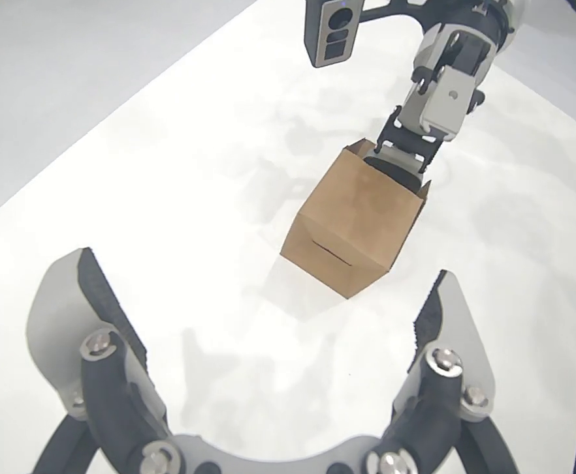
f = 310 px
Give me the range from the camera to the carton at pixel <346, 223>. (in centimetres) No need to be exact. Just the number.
24
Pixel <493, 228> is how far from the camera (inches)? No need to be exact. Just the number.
15
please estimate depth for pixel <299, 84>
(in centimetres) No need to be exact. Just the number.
42
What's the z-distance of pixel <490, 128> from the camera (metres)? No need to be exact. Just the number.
0.47
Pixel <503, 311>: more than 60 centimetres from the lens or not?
no
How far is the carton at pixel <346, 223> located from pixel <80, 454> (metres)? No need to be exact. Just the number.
0.21
